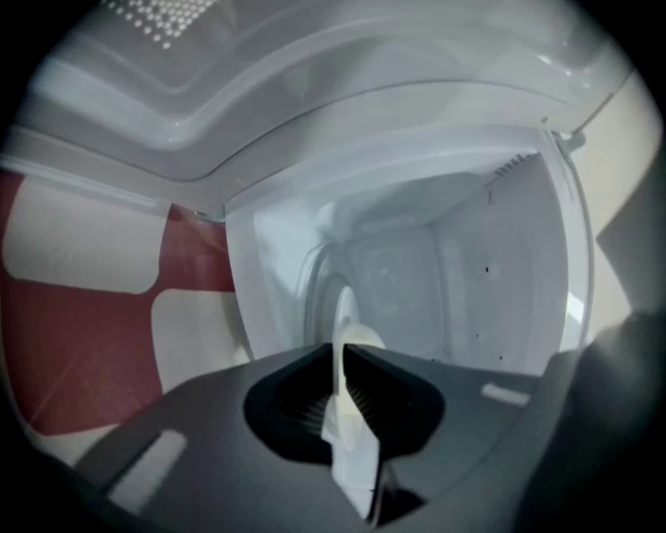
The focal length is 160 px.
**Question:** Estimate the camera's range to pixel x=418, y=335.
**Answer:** 31.3 cm

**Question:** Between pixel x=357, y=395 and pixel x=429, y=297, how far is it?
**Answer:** 28.6 cm

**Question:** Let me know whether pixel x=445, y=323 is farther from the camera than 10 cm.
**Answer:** yes

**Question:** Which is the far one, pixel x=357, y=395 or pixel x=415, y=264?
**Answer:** pixel x=415, y=264

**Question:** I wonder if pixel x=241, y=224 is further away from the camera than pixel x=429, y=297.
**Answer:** no

